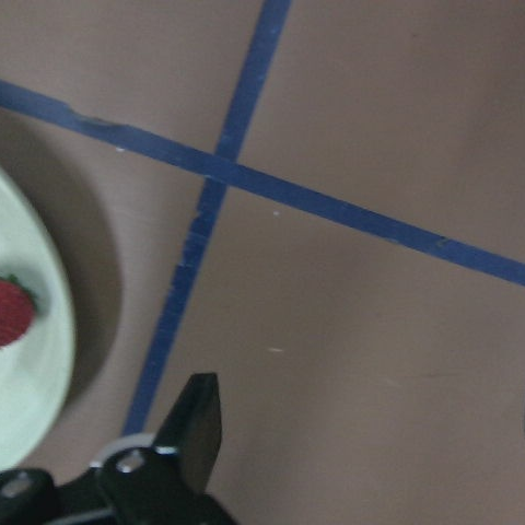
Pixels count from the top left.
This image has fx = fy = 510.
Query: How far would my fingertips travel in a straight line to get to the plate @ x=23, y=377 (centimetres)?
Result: The gap is 16.5 centimetres.
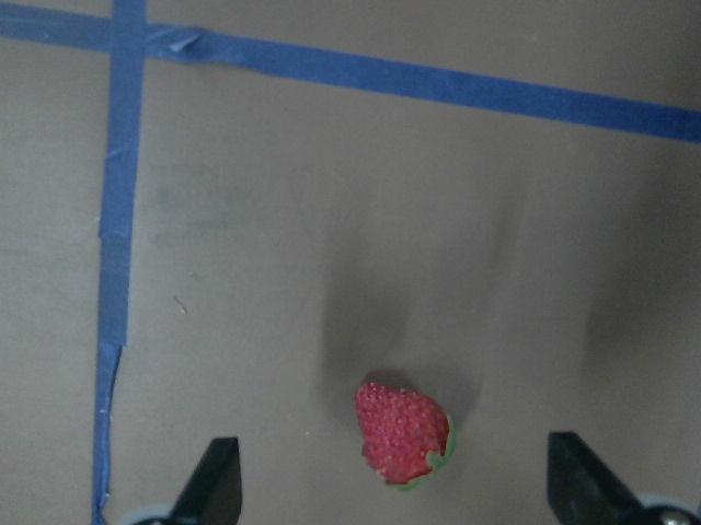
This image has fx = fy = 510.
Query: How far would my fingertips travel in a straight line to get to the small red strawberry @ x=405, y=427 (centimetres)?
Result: The gap is 0.9 centimetres.
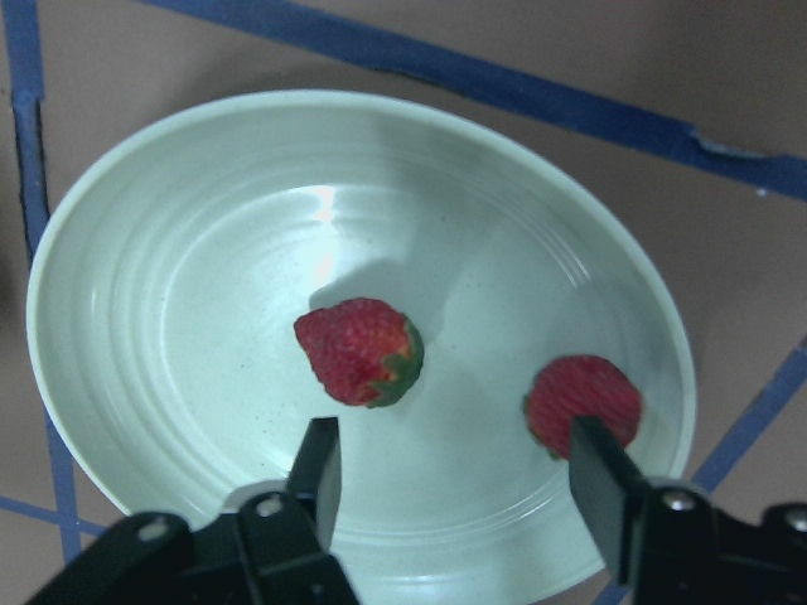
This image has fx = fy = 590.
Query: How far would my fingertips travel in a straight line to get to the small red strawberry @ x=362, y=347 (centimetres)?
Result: The gap is 3.6 centimetres.
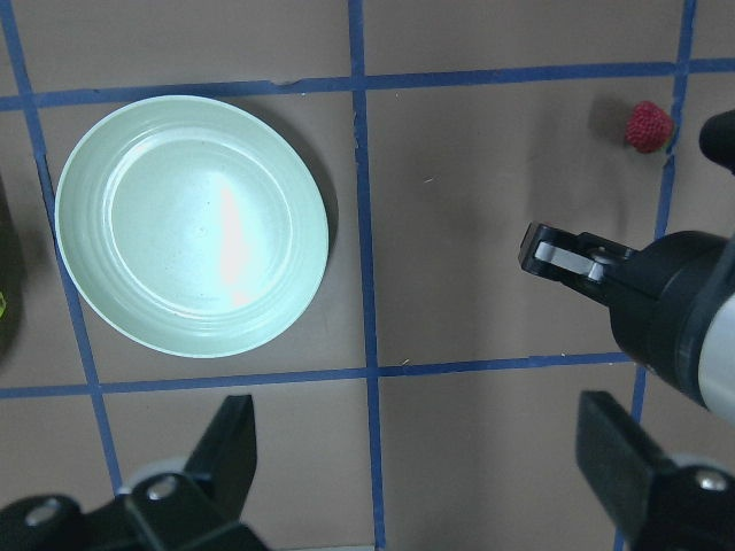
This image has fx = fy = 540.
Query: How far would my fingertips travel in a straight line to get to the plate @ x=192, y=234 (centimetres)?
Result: The gap is 30.9 centimetres.
